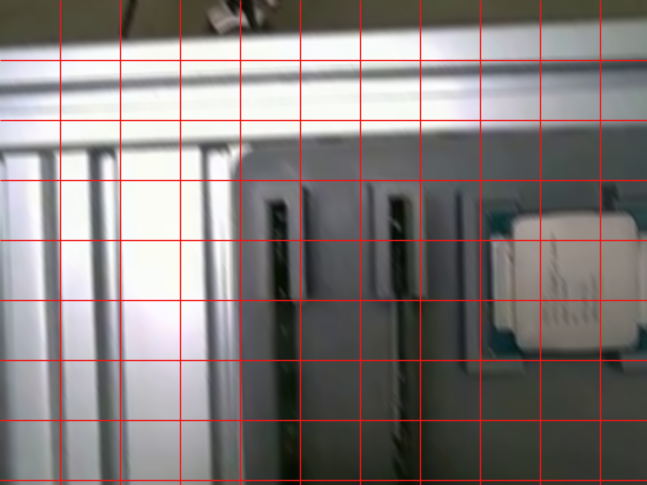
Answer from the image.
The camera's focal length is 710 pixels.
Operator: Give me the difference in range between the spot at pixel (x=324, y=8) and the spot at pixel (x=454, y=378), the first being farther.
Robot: 0.855 meters
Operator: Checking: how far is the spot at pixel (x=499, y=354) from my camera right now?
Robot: 0.224 meters
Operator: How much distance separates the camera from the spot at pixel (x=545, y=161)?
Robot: 0.235 meters
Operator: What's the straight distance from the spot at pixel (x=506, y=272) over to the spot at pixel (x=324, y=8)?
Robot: 0.946 meters
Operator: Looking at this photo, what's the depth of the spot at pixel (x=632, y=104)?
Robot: 0.240 meters
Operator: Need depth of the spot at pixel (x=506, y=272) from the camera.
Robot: 0.222 meters
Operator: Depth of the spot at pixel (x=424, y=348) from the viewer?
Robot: 0.235 meters
